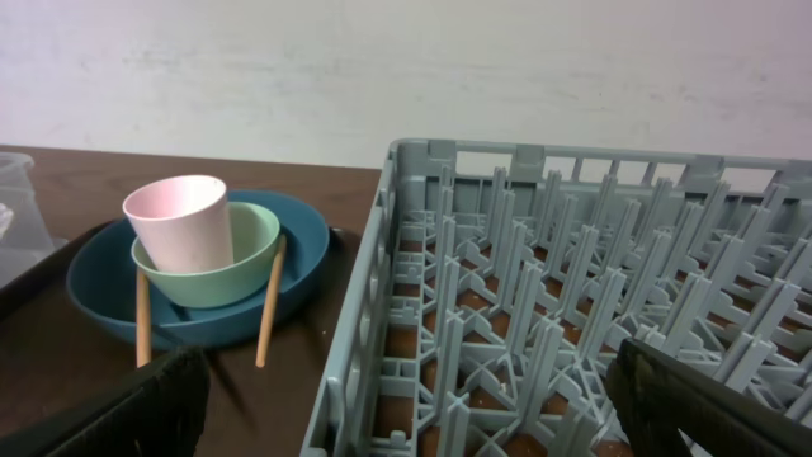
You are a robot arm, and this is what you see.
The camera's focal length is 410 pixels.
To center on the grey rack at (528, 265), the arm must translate right.
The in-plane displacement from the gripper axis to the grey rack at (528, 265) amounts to 8.0 cm right and 6.2 cm down.
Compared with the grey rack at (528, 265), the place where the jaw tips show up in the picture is lower.
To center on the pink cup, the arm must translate left.
